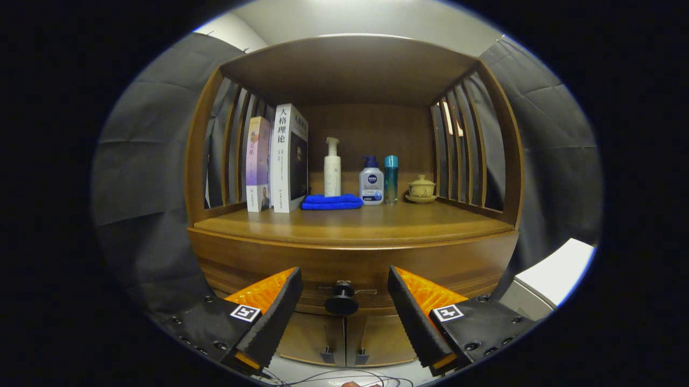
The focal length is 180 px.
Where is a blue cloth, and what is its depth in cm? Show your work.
Pixel: (347, 202)
Endpoints: (302, 203), (362, 201)
Size in pixels = sqrt((362 - 302)**2 + (203 - 201)**2) = 60 px
Actual size ~ 13.0 cm
Depth = focal length * actual size / size in pixels = 180 * 13.0 / 60 = 39.0 cm
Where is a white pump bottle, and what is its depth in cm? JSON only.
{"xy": [331, 164], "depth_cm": 42.3}
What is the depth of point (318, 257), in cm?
18.8
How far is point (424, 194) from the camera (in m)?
0.425
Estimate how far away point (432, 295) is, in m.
0.091
